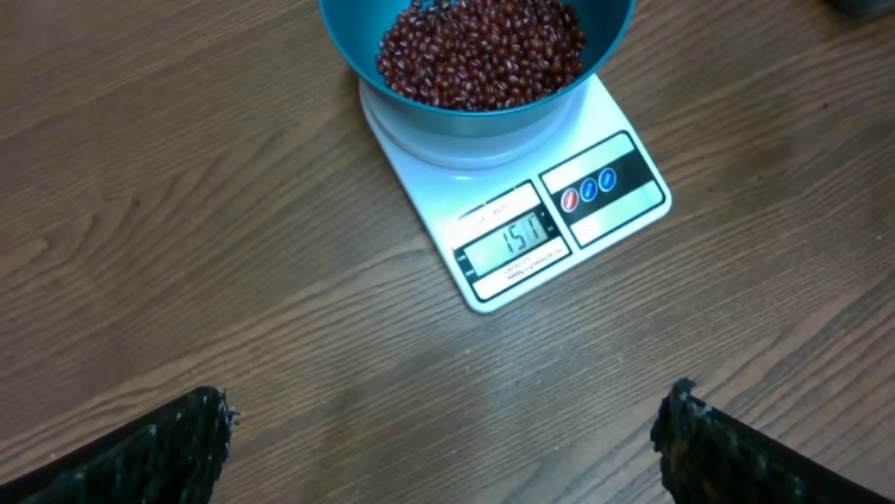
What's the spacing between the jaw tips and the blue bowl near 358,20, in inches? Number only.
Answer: 9.8
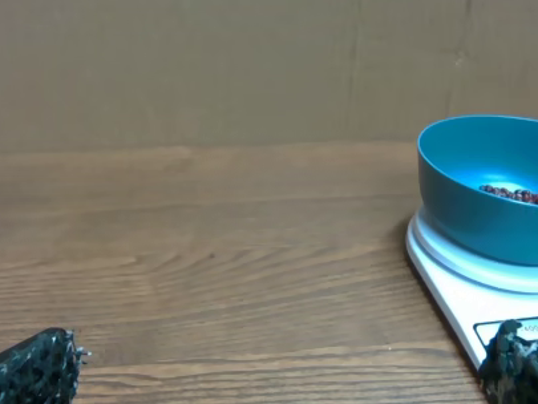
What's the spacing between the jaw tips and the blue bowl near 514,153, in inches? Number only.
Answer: 15.4
